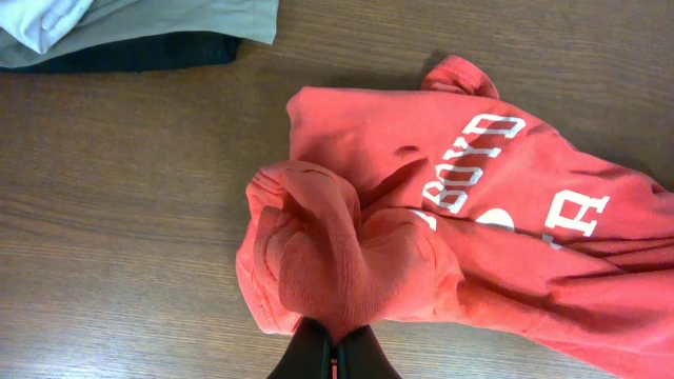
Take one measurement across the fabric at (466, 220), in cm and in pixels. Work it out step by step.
Real size ≈ 20.9 cm
Endpoints: (454, 321), (485, 74)
Size in pixels = sqrt((485 - 454)^2 + (321 - 74)^2) = 249 px
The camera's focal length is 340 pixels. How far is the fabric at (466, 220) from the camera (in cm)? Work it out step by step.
Depth = focal length * real size / size in pixels = 340 * 20.9 / 249 = 28.5 cm
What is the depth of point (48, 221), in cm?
27.5
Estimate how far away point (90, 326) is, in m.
0.271
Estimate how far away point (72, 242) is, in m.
0.275
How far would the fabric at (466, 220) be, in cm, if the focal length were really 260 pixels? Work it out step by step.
Depth = focal length * real size / size in pixels = 260 * 20.9 / 249 = 21.8 cm
